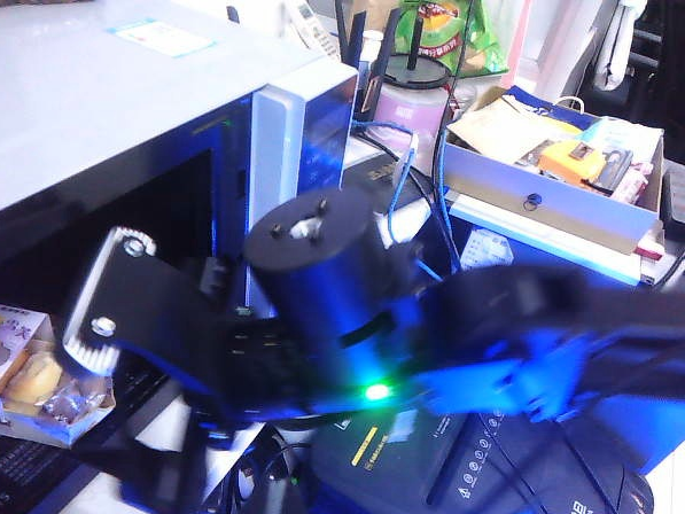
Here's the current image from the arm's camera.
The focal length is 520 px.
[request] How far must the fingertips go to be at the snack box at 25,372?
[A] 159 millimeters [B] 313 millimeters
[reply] B
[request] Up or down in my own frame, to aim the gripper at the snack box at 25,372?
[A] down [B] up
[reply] A
